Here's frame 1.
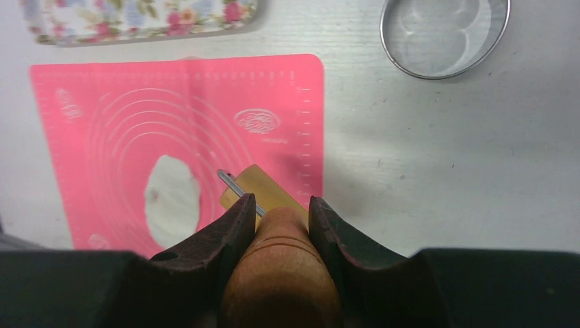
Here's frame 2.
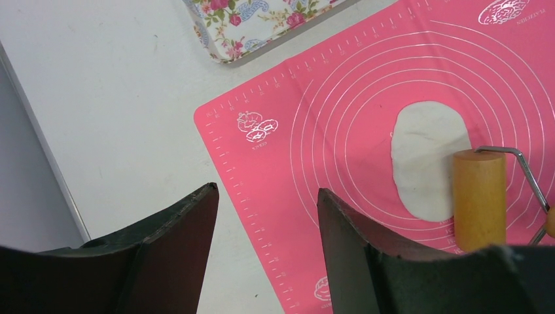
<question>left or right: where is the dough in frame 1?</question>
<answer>left</answer>
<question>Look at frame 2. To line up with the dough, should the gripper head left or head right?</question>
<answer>right</answer>
